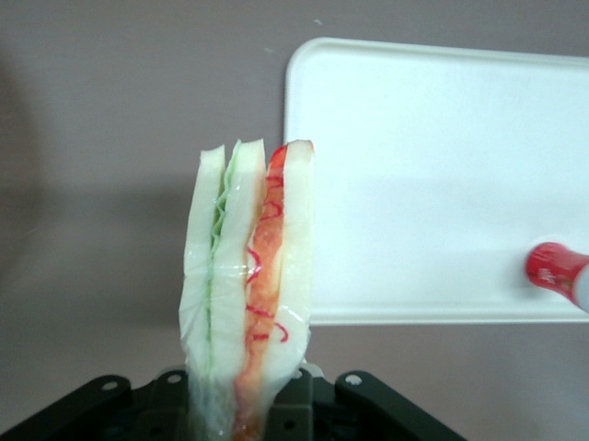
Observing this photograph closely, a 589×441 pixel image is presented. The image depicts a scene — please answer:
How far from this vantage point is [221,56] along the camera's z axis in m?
0.310

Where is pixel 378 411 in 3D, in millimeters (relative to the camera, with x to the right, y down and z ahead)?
(21, 47, 90)

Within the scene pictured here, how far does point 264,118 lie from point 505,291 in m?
0.308

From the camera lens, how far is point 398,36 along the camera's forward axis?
32.0 centimetres

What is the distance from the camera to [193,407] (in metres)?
0.100

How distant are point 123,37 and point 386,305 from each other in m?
0.348

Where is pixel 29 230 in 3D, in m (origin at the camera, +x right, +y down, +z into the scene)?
(-0.244, 0.005, 0.323)

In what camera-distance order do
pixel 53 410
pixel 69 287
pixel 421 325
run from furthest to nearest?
pixel 421 325
pixel 69 287
pixel 53 410

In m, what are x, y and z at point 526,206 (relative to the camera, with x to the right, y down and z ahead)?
(0.235, -0.019, 0.362)

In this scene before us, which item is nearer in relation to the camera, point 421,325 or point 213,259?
point 213,259

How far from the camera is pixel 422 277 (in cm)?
36.7

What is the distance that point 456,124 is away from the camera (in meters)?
0.339

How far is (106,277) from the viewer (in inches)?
13.32

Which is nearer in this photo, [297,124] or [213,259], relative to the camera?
[213,259]

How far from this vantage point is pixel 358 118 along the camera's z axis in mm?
329

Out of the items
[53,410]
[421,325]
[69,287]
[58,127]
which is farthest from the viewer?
[421,325]

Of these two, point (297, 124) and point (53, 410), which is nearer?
point (53, 410)

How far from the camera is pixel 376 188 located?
0.344 m

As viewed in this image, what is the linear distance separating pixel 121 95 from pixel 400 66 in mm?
250

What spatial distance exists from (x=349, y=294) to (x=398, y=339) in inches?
3.06

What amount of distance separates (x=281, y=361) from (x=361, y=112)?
275mm

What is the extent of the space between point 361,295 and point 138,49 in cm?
30.6

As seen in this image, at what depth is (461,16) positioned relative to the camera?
32.2cm
